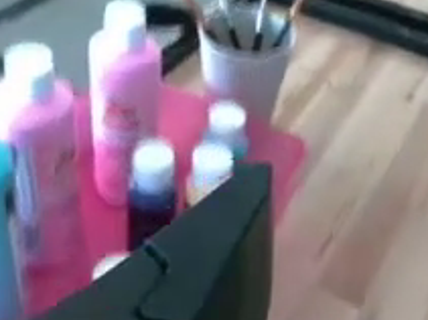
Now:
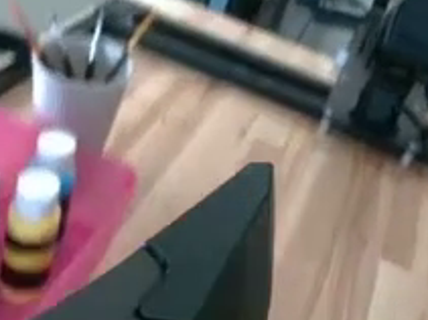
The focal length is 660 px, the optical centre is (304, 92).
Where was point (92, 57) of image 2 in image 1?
[258, 28]
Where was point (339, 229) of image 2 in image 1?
out of view
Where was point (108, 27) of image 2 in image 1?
out of view
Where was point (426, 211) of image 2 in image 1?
out of view
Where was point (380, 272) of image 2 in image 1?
out of view
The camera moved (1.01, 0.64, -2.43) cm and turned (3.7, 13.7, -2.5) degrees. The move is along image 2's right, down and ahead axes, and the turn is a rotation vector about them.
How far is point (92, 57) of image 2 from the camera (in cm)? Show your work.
In image 1: (258, 28)
Lens distortion: small
Corrected for the turn = (258, 28) rotated by (-3.7, -13.7, 2.5) degrees = (96, 63)
Shift in y = 63 - 57 = 6 px, too small to triangulate
Depth by eye ≈ 59.1 cm
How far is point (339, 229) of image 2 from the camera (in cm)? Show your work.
In image 1: out of view, so can't triangulate
Depth by eye ≈ 64.9 cm
